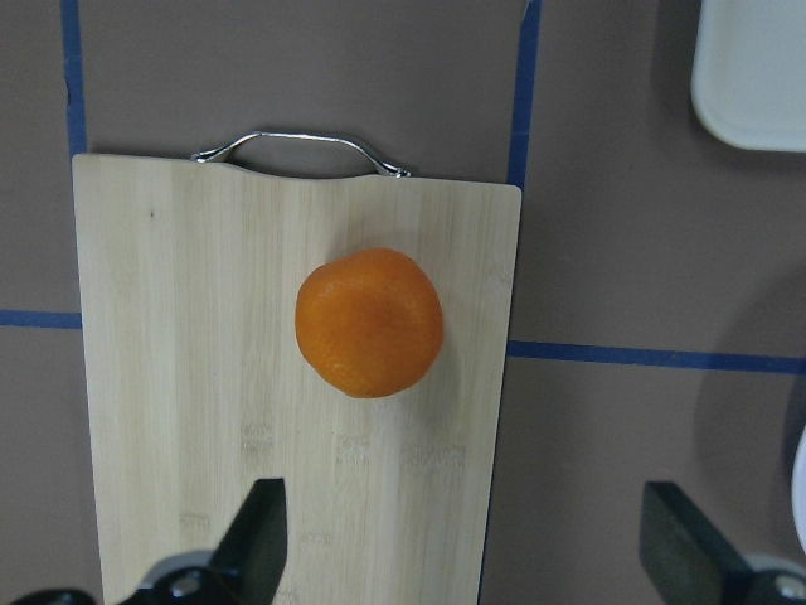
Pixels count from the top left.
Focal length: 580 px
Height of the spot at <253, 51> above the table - 0.0 cm.
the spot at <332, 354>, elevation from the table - 5.2 cm.
